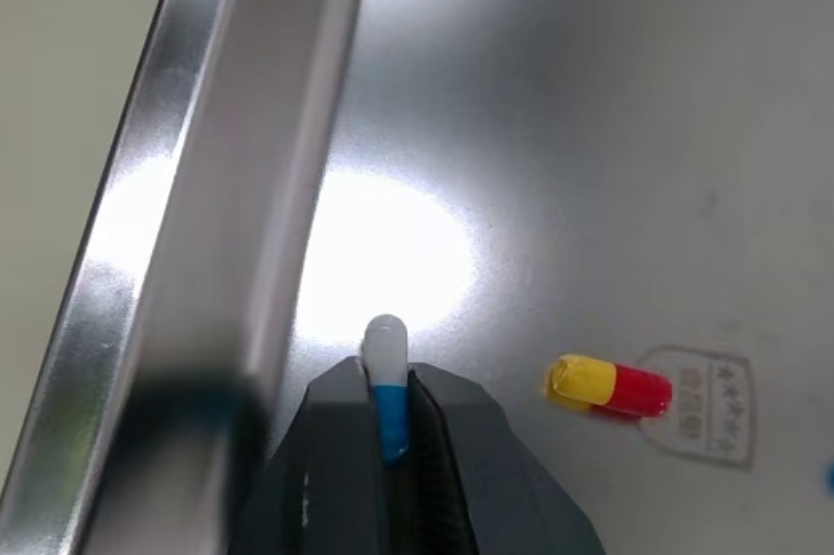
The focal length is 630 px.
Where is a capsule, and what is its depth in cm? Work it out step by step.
Location: (586, 379)
Edges: (551, 371), (669, 401)
Apparent size = √((669 − 551)² + (401 − 371)²) = 122 px
True size ≈ 2.3 cm
Distance = focal length × true size / apparent size = 630 × 2.3 / 122 = 11.9 cm
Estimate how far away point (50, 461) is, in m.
0.083
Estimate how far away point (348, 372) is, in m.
0.098
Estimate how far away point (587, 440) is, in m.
0.110
